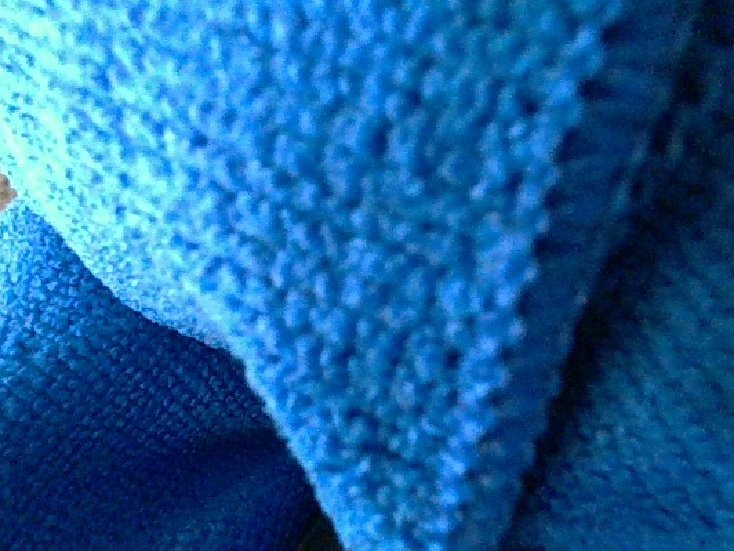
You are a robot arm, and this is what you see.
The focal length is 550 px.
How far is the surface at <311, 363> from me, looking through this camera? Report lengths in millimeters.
about 50 mm

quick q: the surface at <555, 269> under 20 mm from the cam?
no

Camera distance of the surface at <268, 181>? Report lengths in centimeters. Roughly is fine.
about 5 cm

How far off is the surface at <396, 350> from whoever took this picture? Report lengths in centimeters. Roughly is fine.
about 5 cm

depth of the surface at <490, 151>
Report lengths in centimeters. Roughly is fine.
about 4 cm

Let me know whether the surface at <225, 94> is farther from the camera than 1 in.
yes

